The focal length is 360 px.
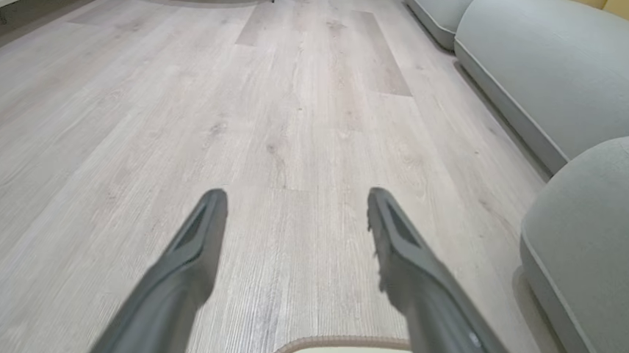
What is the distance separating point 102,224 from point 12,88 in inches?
27.09

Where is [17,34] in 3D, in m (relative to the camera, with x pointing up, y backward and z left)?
(0.555, -1.314, 1.169)

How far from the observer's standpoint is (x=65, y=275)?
0.598 meters

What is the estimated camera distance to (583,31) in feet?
3.343

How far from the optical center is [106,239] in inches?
26.22

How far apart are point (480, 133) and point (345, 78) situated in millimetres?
535

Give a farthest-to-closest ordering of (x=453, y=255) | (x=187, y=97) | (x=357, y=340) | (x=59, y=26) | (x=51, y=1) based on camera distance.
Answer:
(x=51, y=1) > (x=59, y=26) > (x=187, y=97) > (x=453, y=255) > (x=357, y=340)

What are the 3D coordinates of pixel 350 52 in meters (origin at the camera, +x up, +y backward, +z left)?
(0.581, -1.648, -0.165)

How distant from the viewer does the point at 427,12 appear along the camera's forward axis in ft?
6.582

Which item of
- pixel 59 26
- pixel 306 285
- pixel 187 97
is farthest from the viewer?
pixel 59 26

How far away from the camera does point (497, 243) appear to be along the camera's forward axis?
809 mm

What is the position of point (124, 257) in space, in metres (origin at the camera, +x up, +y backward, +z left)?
(-0.146, -0.642, 0.342)

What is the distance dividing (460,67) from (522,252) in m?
1.242

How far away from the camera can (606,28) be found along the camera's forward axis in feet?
3.502

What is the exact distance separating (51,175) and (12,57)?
2.391 feet

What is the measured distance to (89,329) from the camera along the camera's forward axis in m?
0.539

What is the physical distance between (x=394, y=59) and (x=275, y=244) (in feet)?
4.103

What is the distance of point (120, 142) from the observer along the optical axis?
35.26 inches

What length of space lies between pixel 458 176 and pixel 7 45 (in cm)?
160.7

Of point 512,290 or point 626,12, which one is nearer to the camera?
point 512,290

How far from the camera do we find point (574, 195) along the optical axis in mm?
568

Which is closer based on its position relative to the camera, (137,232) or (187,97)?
(137,232)

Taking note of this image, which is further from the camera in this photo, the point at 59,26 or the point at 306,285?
the point at 59,26
